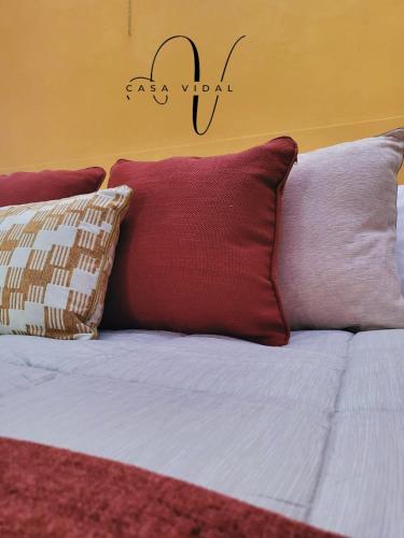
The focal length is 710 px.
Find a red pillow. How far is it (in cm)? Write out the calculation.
Position in the image: (203, 244)
Edges: (166, 328), (252, 147)
Size in pixels = √((252 - 166)² + (328 - 147)²) = 200 px
Actual size ≈ 48.0 cm
Distance = focal length × actual size / size in pixels = 710 × 48.0 / 200 = 170.4 cm
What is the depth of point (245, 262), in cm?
165.3
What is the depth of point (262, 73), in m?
2.508
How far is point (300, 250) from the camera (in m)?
1.756
